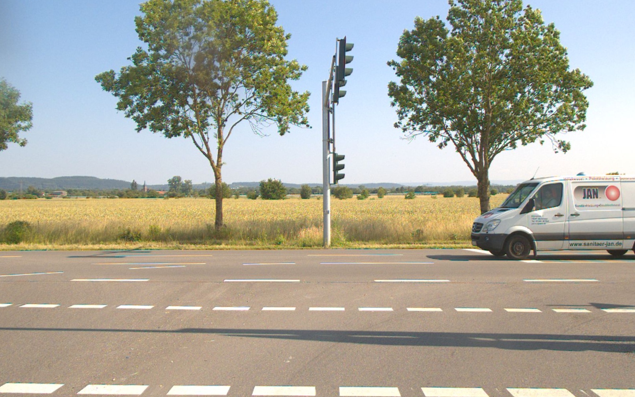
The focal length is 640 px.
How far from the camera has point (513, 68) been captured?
3519 centimetres

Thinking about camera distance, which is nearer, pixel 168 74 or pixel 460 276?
pixel 460 276

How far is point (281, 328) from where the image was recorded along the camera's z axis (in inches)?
308

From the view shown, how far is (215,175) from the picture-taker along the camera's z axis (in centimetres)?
3319

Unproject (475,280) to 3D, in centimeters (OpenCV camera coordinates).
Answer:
(318, 156, 1291)

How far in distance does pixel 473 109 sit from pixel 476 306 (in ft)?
84.9

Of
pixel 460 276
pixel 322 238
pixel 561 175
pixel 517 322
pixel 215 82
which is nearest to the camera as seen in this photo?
pixel 517 322

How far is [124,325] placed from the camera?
7903 millimetres

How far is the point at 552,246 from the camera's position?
17.9 meters

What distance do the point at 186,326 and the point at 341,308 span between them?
2.35 m

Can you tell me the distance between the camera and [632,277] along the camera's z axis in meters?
13.1

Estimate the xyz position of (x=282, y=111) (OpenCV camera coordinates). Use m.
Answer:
(-1.73, -4.09, 31.75)

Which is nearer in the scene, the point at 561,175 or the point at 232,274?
the point at 232,274

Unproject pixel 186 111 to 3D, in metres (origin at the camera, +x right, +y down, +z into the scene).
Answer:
(-6.53, -4.12, 32.08)

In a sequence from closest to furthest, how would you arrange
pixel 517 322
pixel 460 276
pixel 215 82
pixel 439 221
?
pixel 517 322, pixel 460 276, pixel 215 82, pixel 439 221

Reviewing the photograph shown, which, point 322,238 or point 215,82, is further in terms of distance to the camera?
point 215,82

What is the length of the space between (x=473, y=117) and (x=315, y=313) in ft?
84.0

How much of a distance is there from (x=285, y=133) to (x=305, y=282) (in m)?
22.9

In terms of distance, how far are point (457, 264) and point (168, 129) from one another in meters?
23.7

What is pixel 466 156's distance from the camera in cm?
3463

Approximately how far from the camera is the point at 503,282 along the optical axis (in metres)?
12.3

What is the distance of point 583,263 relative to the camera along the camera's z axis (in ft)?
54.1

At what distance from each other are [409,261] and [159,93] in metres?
21.6
